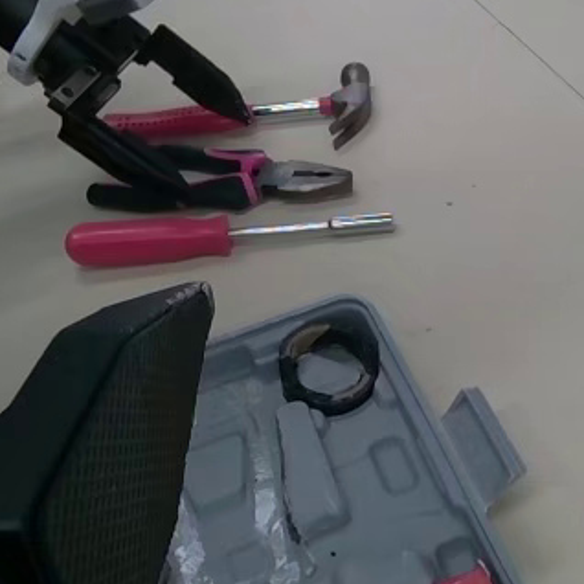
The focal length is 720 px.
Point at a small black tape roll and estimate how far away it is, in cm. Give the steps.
Pixel: (318, 335)
Edge pixels: (280, 368), (379, 368)
Apparent size = 379 - 280 = 99 px
Physical size ~ 4.3 cm
Distance from the camera = focal length * physical size / apparent size = 720 * 4.3 / 99 = 31.3 cm
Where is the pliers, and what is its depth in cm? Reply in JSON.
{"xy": [248, 177], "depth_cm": 41.3}
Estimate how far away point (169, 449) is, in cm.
8.2
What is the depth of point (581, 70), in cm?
50.4
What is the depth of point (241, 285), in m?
0.38
